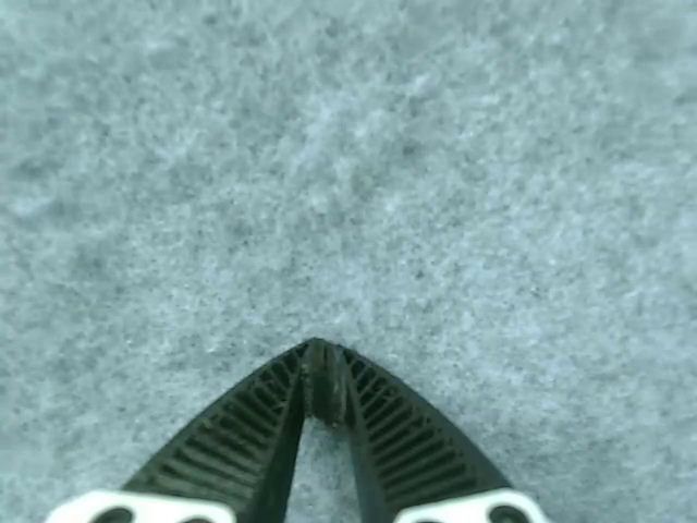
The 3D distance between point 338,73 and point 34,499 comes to 131 millimetres.
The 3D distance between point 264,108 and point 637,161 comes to 76 millimetres.
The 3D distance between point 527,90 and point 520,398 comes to 67 millimetres.
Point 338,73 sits 98 millimetres from the camera.
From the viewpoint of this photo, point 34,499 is 127 millimetres away.
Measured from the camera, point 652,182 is 100 millimetres away.
